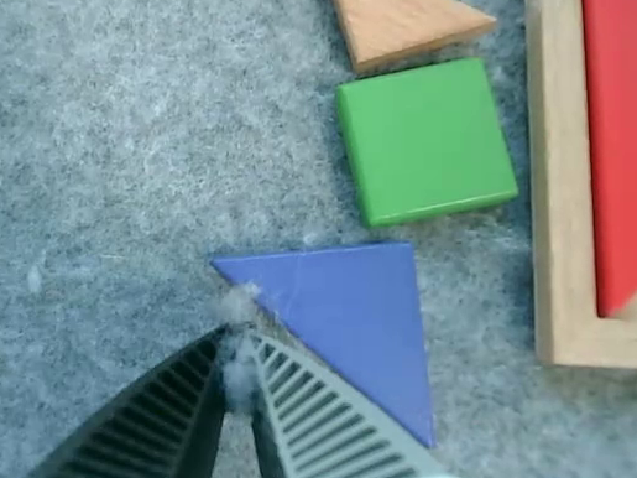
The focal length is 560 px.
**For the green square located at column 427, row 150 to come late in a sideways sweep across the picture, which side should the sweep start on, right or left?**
Left

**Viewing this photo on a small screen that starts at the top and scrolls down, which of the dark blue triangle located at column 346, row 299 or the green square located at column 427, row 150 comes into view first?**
The green square

